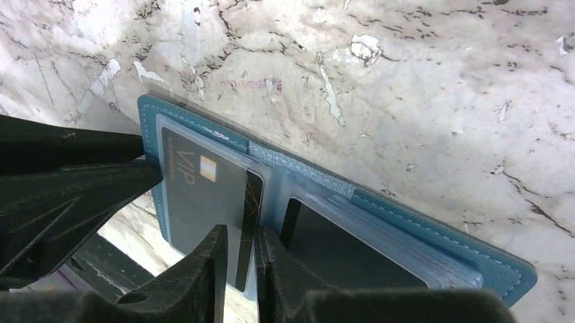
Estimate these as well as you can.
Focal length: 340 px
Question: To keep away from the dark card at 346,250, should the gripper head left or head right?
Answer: Left

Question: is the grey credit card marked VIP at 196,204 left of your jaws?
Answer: Yes

